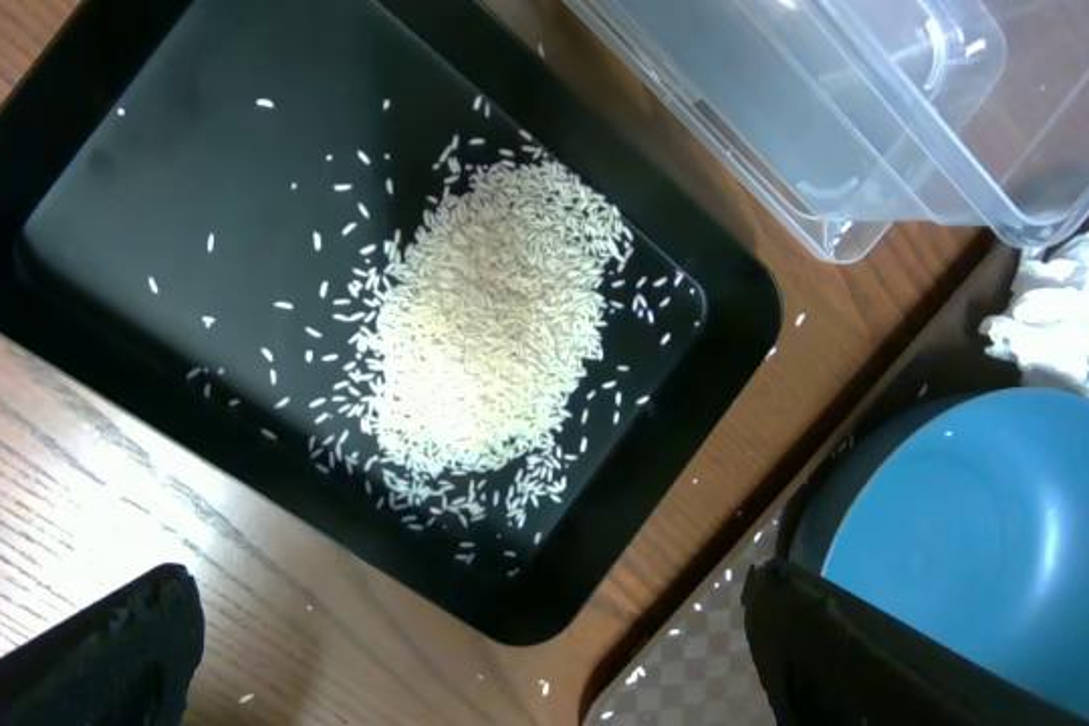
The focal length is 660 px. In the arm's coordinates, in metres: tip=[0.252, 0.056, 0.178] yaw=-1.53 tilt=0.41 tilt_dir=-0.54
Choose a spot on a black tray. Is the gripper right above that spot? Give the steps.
Black tray: pixel (130, 158)
Where the gripper would land: (364, 393)
Gap right in the image ≈ -0.086 m
Gap up in the image ≈ 0.092 m
Image right, in the arm's axes = (cos(yaw), sin(yaw)) = (cos(-1.53), sin(-1.53)) = (0.041, -0.999)
Image up, in the arm's axes = (-sin(yaw), cos(yaw)) = (0.999, 0.041)
Move = gap right × image right + gap up × image up = -0.086 × (0.041, -0.999) + 0.092 × (0.999, 0.041) = (0.088, 0.090) m
Goal = tip + move = (0.252, 0.056) + (0.088, 0.090) = (0.340, 0.146) m
Length of the move = √(0.088² + 0.090²) = 0.126 m
Lined up (within 0.02 m)? 0.126 ≥ 0.02, so no
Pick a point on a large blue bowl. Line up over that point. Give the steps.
Large blue bowl: pixel (969, 547)
Where the gripper would land: (364, 393)
Gap right in the image ≈ 0.321 m
Gap up in the image ≈ -0.091 m
Image right, in the arm's axes = (cos(yaw), sin(yaw)) = (cos(-1.53), sin(-1.53)) = (0.041, -0.999)
Image up, in the arm's axes = (-sin(yaw), cos(yaw)) = (0.999, 0.041)
Move = gap right × image right + gap up × image up = 0.321 × (0.041, -0.999) + (-0.091) × (0.999, 0.041) = (-0.078, -0.324) m
Goal = tip + move = (0.252, 0.056) + (-0.078, -0.324) = (0.174, -0.268) m
Length of the move = √((-0.078)² + (-0.324)²) = 0.333 m
Lined up before moving (within 0.02 m)? 0.333 ≥ 0.02, so no
